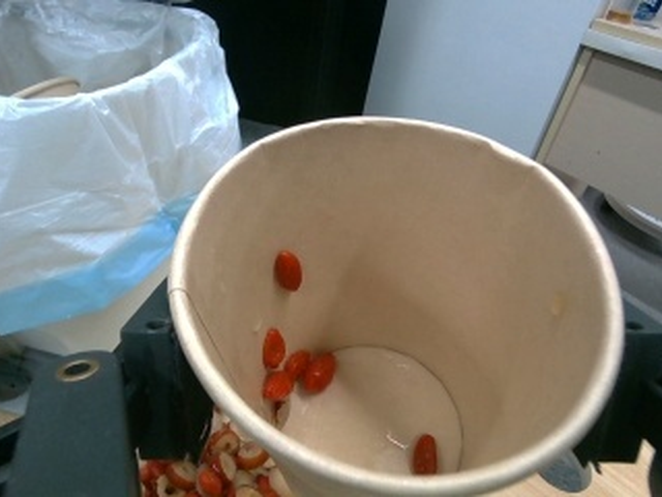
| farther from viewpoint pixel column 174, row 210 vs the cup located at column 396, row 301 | Pixel column 174, row 210. |
